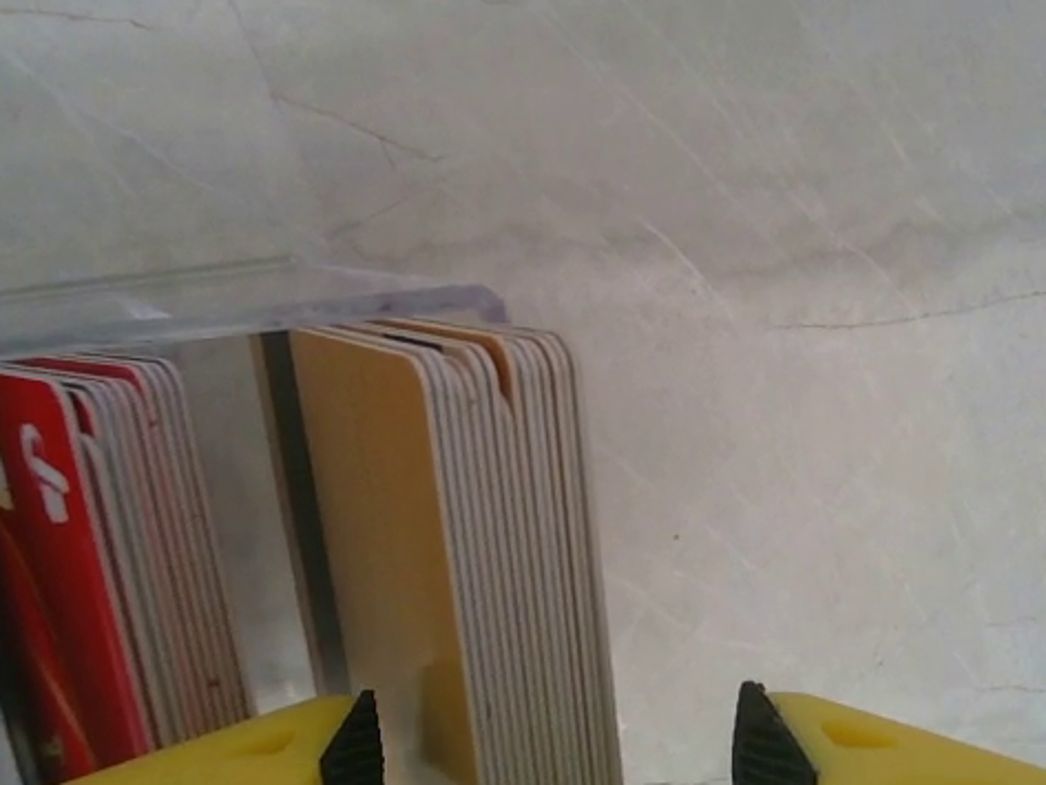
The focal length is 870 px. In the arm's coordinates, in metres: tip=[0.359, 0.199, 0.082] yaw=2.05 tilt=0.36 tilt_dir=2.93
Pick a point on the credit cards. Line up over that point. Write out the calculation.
Credit cards: pixel (487, 606)
Spot straight below the gripper: (558, 739)
Error right in the picture: about -0.009 m
Error up in the picture: about 0.018 m
Picture right, in the arm's axes = (cos(yaw), sin(yaw)) = (cos(2.05), sin(2.05)) = (-0.461, 0.887)
Picture up, in the arm's axes = (-sin(yaw), cos(yaw)) = (-0.887, -0.461)
Move = error right * picture right + error up * picture up = -0.009 * (-0.461, 0.887) + 0.018 * (-0.887, -0.461) = (-0.012, -0.016) m
Target = tip + move = (0.359, 0.199) + (-0.012, -0.016) = (0.347, 0.183) m
Distance to move = sqrt((-0.012)^2 + (-0.016)^2) = 0.02000 m
Lined up already (within 0.02 m)? 0.02000 >= 0.02, so no
